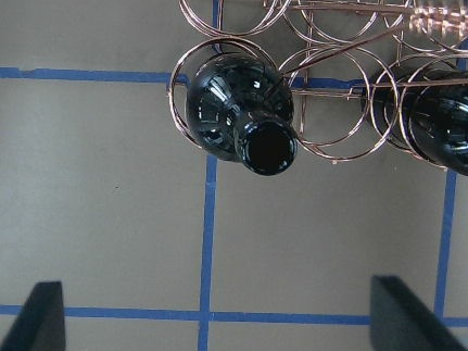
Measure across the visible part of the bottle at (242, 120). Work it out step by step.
Real span ~ 6.8 cm
Edge pixels: (227, 160), (265, 63)
Apparent span = sqrt((265 - 227)**2 + (160 - 63)**2) = 104 px
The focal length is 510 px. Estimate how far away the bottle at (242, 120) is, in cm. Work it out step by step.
Depth = focal length * real span / apparent span = 510 * 6.8 / 104 = 33.3 cm
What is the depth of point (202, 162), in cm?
49.5
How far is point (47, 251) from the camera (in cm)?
50.3
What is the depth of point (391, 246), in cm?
50.4
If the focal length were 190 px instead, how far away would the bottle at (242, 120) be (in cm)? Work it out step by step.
Depth = focal length * real span / apparent span = 190 * 6.8 / 104 = 12.4 cm
